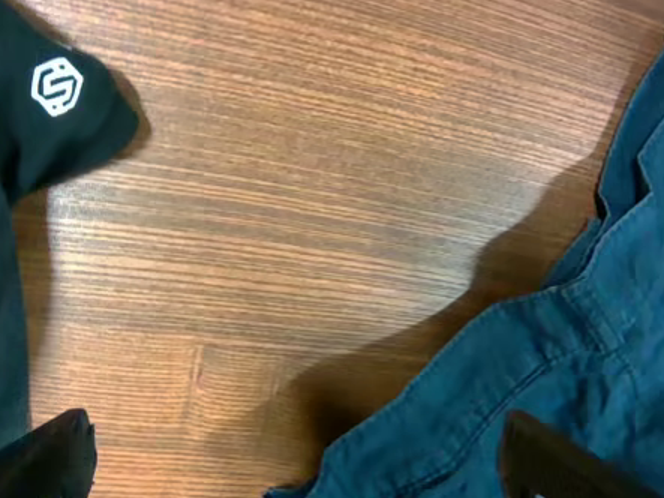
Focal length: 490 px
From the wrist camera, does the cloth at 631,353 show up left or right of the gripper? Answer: right
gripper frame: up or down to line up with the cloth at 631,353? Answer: down
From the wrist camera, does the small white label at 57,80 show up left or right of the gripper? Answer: left
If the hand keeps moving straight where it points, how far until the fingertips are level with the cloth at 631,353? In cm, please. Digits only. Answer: 12.9
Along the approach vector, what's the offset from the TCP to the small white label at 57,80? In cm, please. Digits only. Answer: 10.5
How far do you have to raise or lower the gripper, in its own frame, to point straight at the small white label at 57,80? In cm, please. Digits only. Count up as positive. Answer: 5.5
